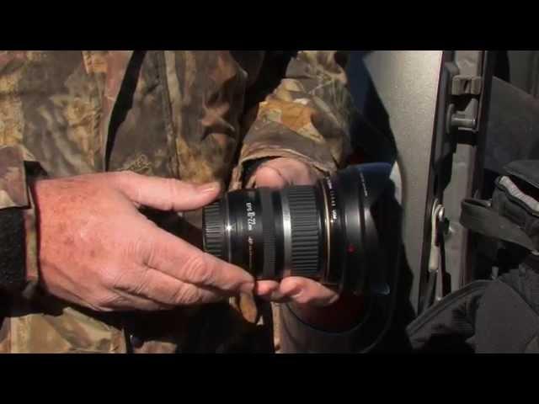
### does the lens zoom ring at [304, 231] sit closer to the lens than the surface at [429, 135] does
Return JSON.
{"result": true}

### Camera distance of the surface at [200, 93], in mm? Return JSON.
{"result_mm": 830}

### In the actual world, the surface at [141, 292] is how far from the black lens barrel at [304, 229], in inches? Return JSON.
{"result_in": 5.5}

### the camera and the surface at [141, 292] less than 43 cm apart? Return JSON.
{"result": false}

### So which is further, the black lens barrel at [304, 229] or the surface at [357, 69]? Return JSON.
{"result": "surface at [357, 69]"}

